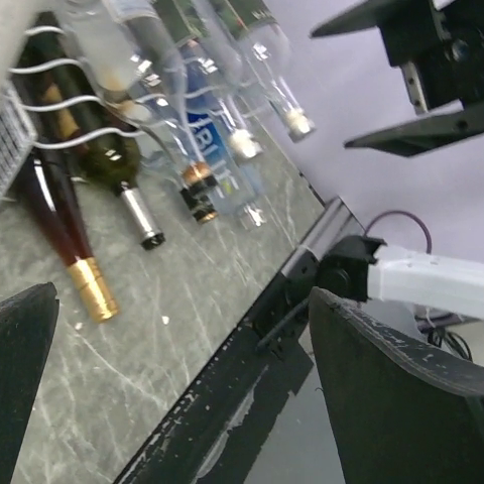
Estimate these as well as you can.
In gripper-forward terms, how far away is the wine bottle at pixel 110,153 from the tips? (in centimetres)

Around 29.8 cm

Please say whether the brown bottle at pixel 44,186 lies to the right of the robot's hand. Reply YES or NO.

NO

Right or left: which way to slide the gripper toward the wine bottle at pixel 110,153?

Left

